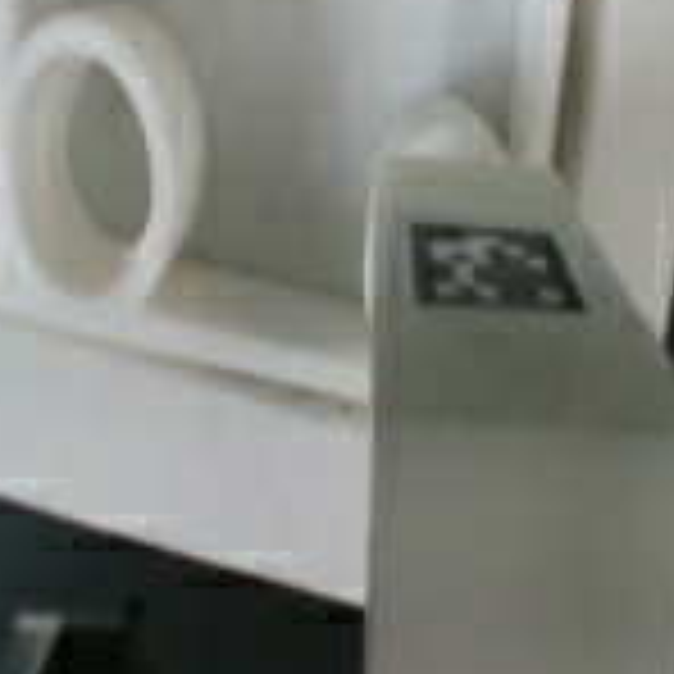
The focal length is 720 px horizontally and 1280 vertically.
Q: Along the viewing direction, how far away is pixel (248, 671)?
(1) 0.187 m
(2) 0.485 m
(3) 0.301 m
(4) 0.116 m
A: 1
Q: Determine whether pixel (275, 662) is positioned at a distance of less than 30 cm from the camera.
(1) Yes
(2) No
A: 1
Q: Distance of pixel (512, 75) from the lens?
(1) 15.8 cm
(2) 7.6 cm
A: 1
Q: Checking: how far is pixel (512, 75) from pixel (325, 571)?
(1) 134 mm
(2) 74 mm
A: 2
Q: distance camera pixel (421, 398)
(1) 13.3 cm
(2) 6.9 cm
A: 2
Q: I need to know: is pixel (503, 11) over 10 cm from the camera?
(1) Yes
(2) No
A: 1
